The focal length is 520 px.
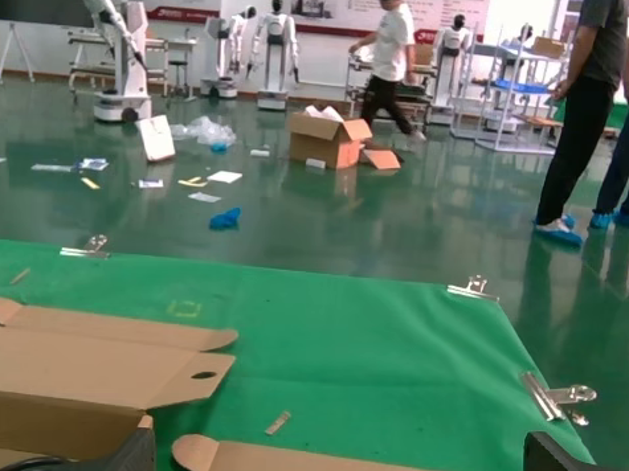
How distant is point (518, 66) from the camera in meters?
5.290

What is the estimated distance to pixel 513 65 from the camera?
561.2 cm

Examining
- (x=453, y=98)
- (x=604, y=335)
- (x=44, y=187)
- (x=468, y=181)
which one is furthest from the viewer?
(x=453, y=98)

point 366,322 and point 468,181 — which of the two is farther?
point 468,181

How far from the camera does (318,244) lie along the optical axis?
2.942 meters

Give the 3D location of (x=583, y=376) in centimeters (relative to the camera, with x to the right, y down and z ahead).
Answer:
(100.3, 52.6, 194.6)

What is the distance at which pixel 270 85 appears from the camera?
20.729 feet

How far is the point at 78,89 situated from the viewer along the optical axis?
6.322 metres

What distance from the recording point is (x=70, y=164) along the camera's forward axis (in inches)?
149.92

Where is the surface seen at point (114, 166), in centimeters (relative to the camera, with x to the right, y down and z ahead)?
(-151.9, -53.0, 390.6)

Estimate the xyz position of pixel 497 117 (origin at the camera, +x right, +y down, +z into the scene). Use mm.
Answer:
(2120, -1378, 5995)

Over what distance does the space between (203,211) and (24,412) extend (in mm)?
2880

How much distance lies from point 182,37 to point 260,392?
651.1cm

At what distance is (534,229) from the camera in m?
3.426

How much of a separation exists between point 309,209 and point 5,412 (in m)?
3.044

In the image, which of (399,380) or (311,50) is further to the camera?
(311,50)

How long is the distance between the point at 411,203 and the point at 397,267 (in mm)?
1120

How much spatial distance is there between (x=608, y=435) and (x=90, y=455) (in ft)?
5.635

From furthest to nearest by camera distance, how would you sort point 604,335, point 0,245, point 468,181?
point 468,181 → point 604,335 → point 0,245

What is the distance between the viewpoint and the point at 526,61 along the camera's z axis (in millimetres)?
5567

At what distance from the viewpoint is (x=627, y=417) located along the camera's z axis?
5.709ft

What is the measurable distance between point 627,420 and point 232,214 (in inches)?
87.34

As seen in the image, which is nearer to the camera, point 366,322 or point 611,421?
point 366,322
